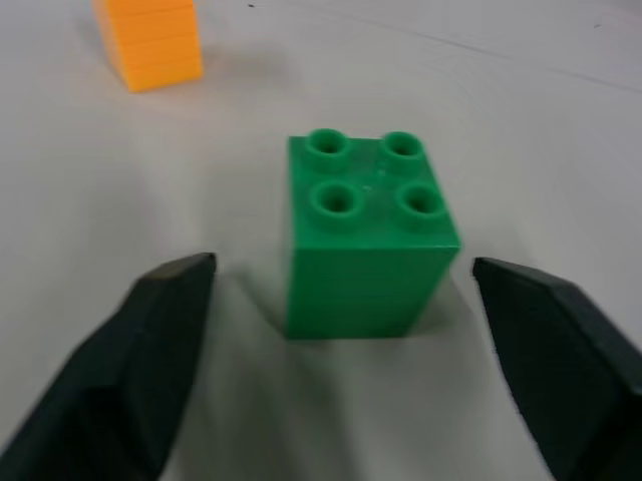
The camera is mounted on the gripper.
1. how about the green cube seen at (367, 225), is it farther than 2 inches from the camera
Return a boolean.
True
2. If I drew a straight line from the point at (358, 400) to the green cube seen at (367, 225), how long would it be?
1.6 inches or so.
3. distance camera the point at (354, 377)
Roughly 3.6 inches.
